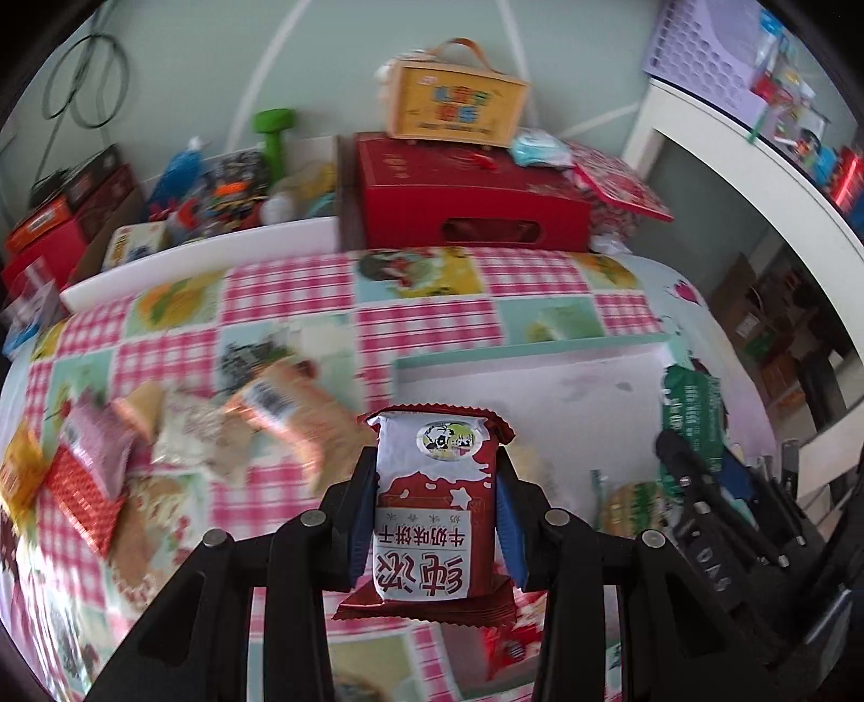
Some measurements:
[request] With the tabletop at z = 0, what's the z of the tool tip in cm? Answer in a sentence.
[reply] The tips are 9.1 centimetres up.
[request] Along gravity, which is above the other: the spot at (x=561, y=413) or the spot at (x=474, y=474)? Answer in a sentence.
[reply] It's the spot at (x=474, y=474).
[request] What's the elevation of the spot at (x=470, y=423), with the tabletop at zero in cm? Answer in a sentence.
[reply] It's 12.0 centimetres up.
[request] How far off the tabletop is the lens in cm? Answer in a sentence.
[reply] The camera is at 22.1 centimetres.
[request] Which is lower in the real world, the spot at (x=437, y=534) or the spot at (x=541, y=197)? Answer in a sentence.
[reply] The spot at (x=541, y=197) is lower.
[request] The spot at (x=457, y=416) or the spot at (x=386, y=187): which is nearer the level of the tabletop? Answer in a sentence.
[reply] It's the spot at (x=386, y=187).
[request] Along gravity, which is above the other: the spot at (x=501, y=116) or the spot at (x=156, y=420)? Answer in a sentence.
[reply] The spot at (x=501, y=116) is higher.
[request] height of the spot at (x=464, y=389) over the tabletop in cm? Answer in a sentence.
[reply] It's 0.0 centimetres up.
